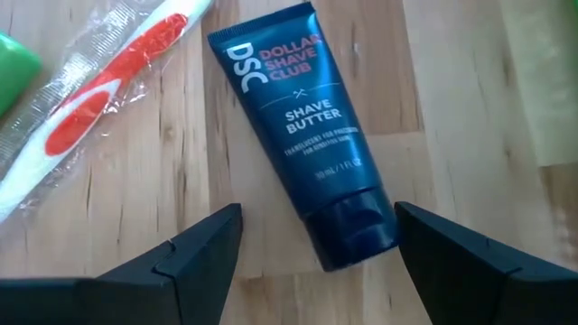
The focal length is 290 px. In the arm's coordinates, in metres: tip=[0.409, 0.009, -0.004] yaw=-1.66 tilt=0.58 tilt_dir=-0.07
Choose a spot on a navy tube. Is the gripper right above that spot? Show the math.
Navy tube: pixel (272, 50)
Going straight down, the gripper lands at: (323, 212)
Offset right in the image ≈ -0.020 m
Offset up in the image ≈ 0.062 m
Image right, in the arm's axes = (cos(yaw), sin(yaw)) = (cos(-1.66), sin(-1.66)) = (-0.089, -0.996)
Image up, in the arm's axes = (-sin(yaw), cos(yaw)) = (0.996, -0.089)
Move = offset right * image right + offset up * image up = -0.020 * (-0.089, -0.996) + 0.062 * (0.996, -0.089) = (0.064, 0.014) m
Goal = tip + move = (0.409, 0.009) + (0.064, 0.014) = (0.473, 0.023) m
Distance to move = sqrt(0.064^2 + 0.014^2) = 0.066 m
Lined up (within 0.02 m)? 0.066 >= 0.02, so no
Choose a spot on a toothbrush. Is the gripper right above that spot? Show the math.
Toothbrush: pixel (55, 139)
Going straight down, the gripper lands at: (323, 212)
Offset right in the image ≈ -0.097 m
Offset up in the image ≈ 0.025 m
Image right, in the arm's axes = (cos(yaw), sin(yaw)) = (cos(-1.66), sin(-1.66)) = (-0.089, -0.996)
Image up, in the arm's axes = (-sin(yaw), cos(yaw)) = (0.996, -0.089)
Move = offset right * image right + offset up * image up = -0.097 * (-0.089, -0.996) + 0.025 * (0.996, -0.089) = (0.034, 0.094) m
Goal = tip + move = (0.409, 0.009) + (0.034, 0.094) = (0.443, 0.103) m
Distance to move = sqrt(0.034^2 + 0.094^2) = 0.100 m
Lined up (within 0.02 m)? 0.100 >= 0.02, so no
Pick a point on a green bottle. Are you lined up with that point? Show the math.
Green bottle: pixel (21, 64)
Going straight down, the gripper lands at: (323, 212)
Offset right in the image ≈ -0.109 m
Offset up in the image ≈ 0.051 m
Image right, in the arm's axes = (cos(yaw), sin(yaw)) = (cos(-1.66), sin(-1.66)) = (-0.089, -0.996)
Image up, in the arm's axes = (-sin(yaw), cos(yaw)) = (0.996, -0.089)
Move = offset right * image right + offset up * image up = -0.109 * (-0.089, -0.996) + 0.051 * (0.996, -0.089) = (0.060, 0.104) m
Goal = tip + move = (0.409, 0.009) + (0.060, 0.104) = (0.469, 0.113) m
Distance to move = sqrt(0.060^2 + 0.104^2) = 0.120 m
Lined up (within 0.02 m)? 0.120 >= 0.02, so no
